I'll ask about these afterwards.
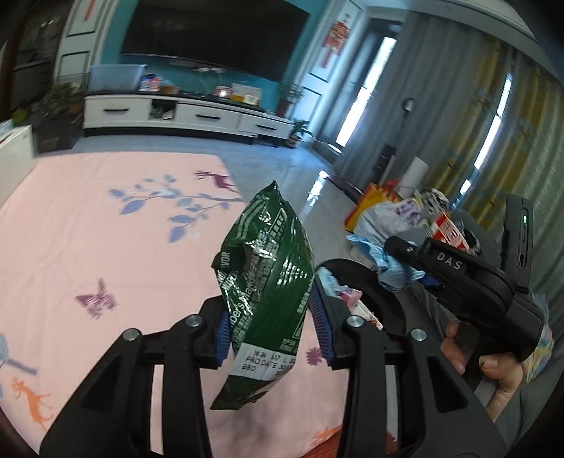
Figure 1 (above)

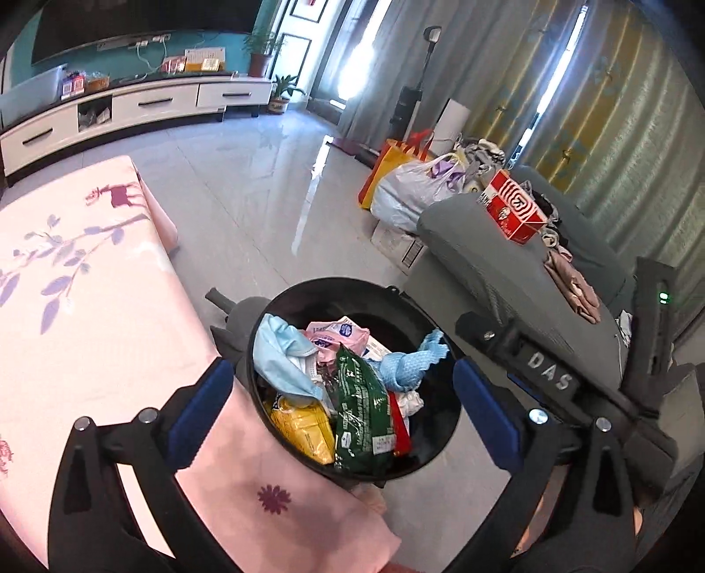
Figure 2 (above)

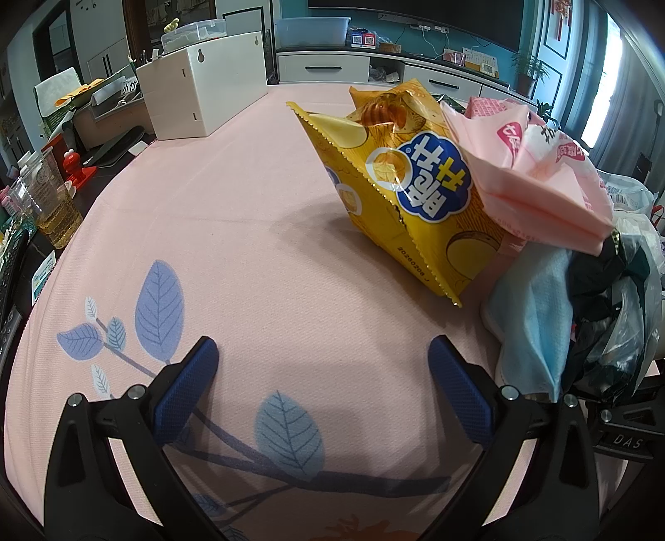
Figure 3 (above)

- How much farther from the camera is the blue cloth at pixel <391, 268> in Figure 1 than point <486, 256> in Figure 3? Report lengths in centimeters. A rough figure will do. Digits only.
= 8
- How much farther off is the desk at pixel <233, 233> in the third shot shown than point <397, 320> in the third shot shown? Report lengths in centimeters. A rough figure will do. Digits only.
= 4
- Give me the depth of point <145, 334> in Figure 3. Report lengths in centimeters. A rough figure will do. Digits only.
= 12
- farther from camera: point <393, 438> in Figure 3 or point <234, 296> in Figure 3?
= point <234, 296> in Figure 3
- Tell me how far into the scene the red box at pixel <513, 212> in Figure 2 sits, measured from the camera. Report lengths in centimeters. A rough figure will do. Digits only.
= 62
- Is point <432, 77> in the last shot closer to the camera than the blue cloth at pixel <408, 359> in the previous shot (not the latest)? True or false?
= false
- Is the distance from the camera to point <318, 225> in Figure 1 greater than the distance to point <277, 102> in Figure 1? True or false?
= false
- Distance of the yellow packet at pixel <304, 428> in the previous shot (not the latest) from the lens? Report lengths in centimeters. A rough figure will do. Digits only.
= 22
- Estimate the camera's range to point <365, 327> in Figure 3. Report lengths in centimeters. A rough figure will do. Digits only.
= 13
